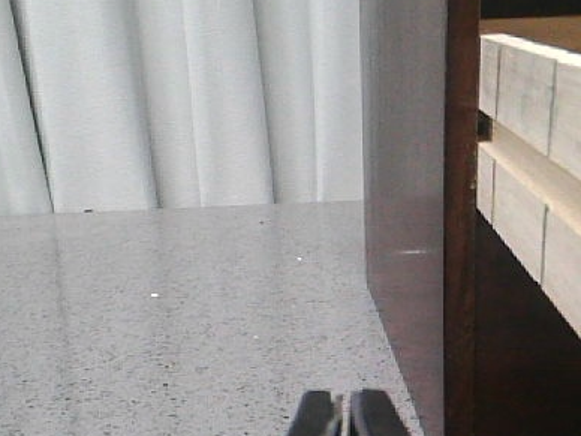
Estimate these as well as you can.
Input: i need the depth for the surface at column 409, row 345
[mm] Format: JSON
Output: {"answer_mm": 361}
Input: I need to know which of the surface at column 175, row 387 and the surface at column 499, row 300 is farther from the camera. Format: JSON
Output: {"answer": "surface at column 175, row 387"}
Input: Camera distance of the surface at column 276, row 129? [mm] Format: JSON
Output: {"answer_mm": 773}
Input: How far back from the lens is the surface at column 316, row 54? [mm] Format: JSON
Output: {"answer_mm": 744}
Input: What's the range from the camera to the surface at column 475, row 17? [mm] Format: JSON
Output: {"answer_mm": 249}
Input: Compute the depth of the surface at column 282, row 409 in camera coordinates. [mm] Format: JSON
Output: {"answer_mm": 367}
